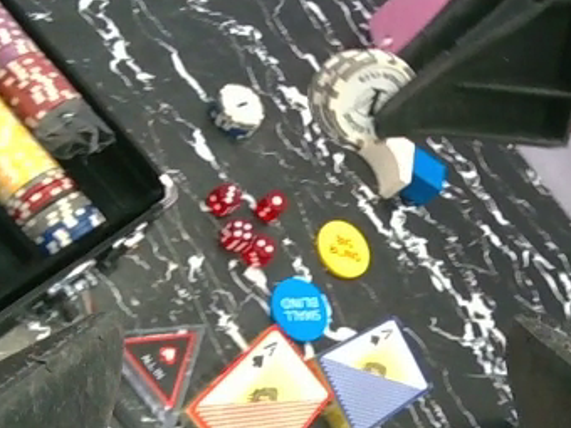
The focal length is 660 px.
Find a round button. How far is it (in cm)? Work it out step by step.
Location: (343, 247)
Edges: (322, 228), (364, 271)
Size in pixels = sqrt((364 - 322)^2 + (271 - 228)^2) = 60 px
Actual size: about 5.0 cm
Distance = focal length * actual size / size in pixels = 660 * 5.0 / 60 = 55.0 cm
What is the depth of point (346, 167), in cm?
59.8
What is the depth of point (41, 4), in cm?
47.8
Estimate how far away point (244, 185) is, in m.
0.521
